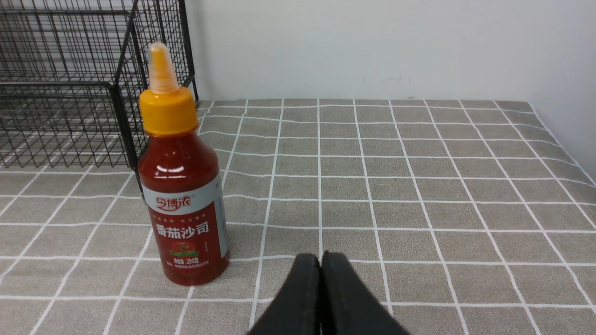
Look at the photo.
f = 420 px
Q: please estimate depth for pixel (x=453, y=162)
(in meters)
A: 0.471 meters.
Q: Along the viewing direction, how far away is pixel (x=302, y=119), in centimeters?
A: 54.8 centimeters.
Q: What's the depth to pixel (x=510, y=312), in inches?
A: 12.2 inches.
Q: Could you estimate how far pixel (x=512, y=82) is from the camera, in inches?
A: 22.8 inches.
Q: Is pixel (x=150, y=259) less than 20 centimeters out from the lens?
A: No.
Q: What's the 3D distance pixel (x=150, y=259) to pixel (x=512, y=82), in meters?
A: 0.511 meters.
